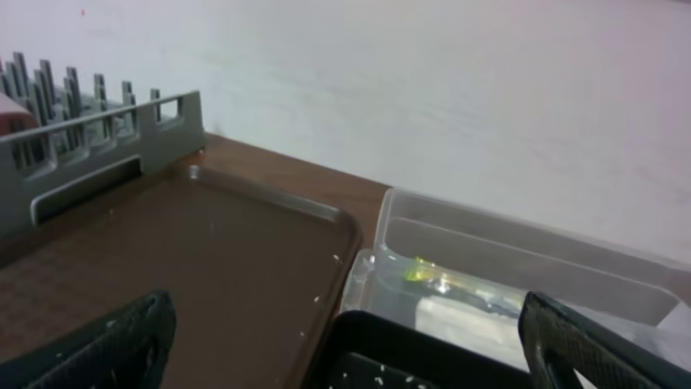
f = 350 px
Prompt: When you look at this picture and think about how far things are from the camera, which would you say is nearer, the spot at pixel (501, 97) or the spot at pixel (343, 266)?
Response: the spot at pixel (343, 266)

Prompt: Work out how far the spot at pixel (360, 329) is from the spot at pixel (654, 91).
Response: roughly 52.0 centimeters

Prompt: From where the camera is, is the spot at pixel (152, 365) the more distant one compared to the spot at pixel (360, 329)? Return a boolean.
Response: false

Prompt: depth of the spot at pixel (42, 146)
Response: roughly 35.1 centimeters

